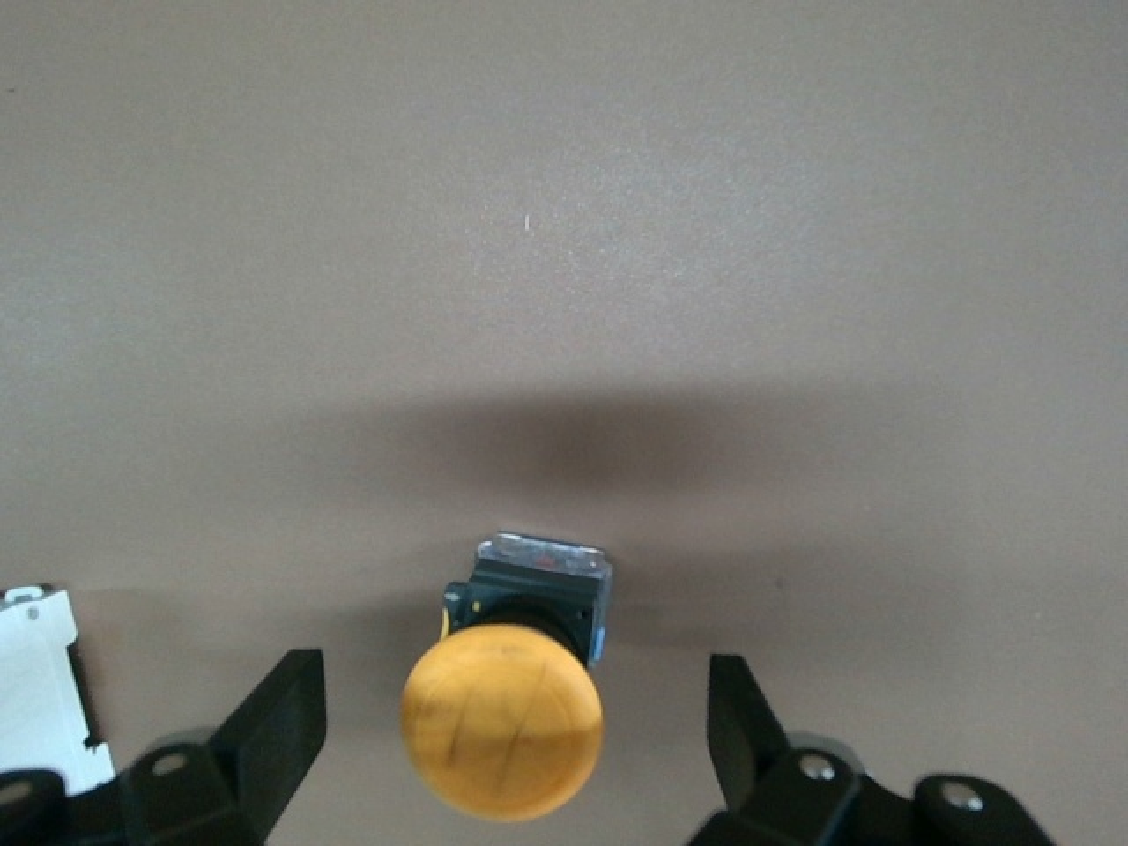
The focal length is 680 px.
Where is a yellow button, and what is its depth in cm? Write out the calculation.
Pixel: (499, 712)
Opposite edges: (402, 722), (601, 722)
Span in pixels = 601 - 402 = 199 px
Physical span: about 3.8 cm
Depth = focal length * physical span / span in pixels = 680 * 3.8 / 199 = 13.0 cm
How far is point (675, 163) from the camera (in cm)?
18.4
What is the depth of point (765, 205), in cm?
18.3
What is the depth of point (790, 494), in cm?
19.3
